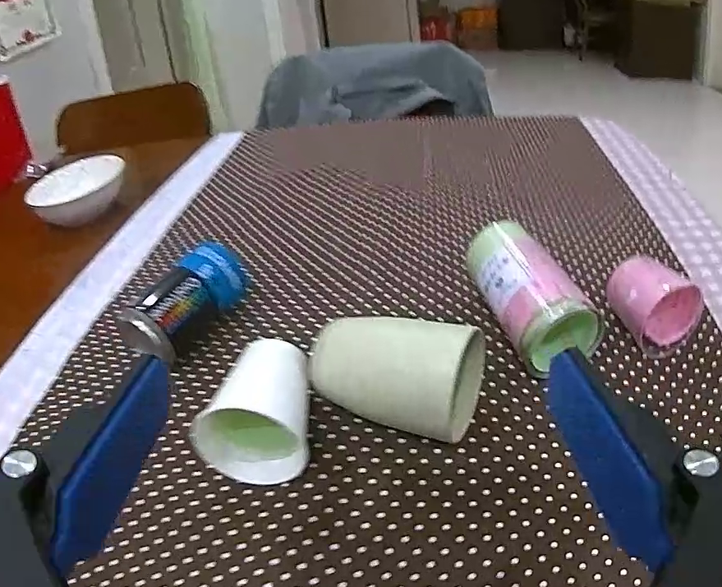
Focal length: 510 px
Question: farther from camera: the surface at <586, 214> or the surface at <604, 154>?
Answer: Ranking the surface at <586, 214> and the surface at <604, 154> by depth, the farther comes out as the surface at <604, 154>.

Question: At what distance from the camera does the surface at <593, 158> appear? Answer in mm. No need to be exact.
Answer: The estimated depth of the surface at <593, 158> from the camera is 668 mm.

Question: Please estimate how far the surface at <697, 86> lies from the surface at <308, 174>. Answer in mm. No need to be exact.
Answer: The vector from the surface at <697, 86> to the surface at <308, 174> has a length of 3979 mm.

Question: Is the surface at <250, 112> more distant from the camera than 1800 mm?
Answer: yes

Question: Need the farther of the surface at <308, 174> and the surface at <697, 86> from the camera.
Answer: Comparing the surface at <697, 86> and the surface at <308, 174>, the more distant object is the surface at <697, 86>.

Question: How far back from the lens is the surface at <659, 107>? Answer in mm. No need to be exact.
Answer: The z-distance from the camera to the surface at <659, 107> is 2817 mm.

Question: If I drew a straight line from the surface at <250, 112> to the surface at <659, 107>, how long would it be? Answer in mm. No need to be exact.
Answer: The real-world distance between the surface at <250, 112> and the surface at <659, 107> is approximately 2660 mm.

